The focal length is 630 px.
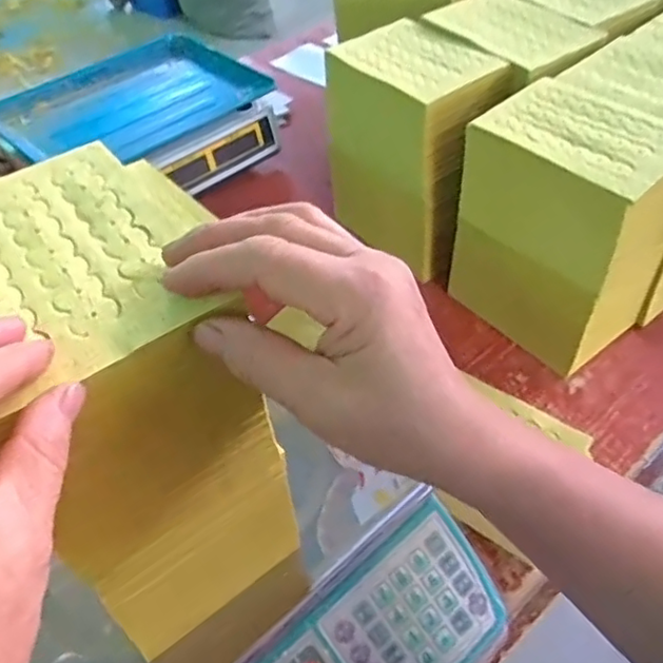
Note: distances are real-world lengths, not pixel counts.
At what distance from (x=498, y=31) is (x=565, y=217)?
25.9cm

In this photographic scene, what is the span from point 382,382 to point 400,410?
0.51 inches

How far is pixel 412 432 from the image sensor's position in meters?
0.242

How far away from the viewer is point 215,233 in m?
0.262

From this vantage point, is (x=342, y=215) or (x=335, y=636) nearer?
(x=335, y=636)

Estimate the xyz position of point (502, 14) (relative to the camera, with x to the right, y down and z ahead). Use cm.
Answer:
(18.6, -34.7, 69.6)

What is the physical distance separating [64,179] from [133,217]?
0.181 feet

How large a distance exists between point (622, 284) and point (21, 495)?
0.630 metres

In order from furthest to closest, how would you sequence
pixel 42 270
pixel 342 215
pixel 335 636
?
pixel 342 215
pixel 335 636
pixel 42 270

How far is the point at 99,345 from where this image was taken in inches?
9.69

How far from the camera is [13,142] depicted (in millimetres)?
739

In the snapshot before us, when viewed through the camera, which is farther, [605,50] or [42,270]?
[605,50]

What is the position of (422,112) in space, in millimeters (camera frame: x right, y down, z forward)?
(86, -208, 601)

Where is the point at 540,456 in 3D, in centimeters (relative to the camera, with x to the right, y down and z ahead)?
(8.7, 5.2, 27.1)

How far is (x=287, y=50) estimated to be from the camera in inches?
43.44

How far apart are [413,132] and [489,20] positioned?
0.586 ft

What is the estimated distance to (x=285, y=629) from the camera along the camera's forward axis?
0.415m

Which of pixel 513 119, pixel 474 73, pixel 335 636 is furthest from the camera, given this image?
pixel 474 73

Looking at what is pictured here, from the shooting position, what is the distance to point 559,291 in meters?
0.595

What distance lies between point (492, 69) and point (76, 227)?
0.496 metres

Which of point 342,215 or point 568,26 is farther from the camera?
point 342,215

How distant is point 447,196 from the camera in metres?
0.650

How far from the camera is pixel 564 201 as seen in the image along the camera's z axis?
538 mm
